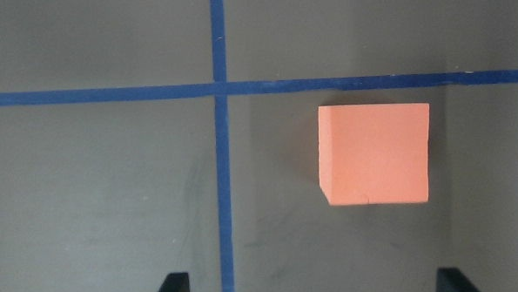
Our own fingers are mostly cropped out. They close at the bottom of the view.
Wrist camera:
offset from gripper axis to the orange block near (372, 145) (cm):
right: 4.2 and up: 4.2
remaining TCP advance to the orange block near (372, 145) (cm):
8.7
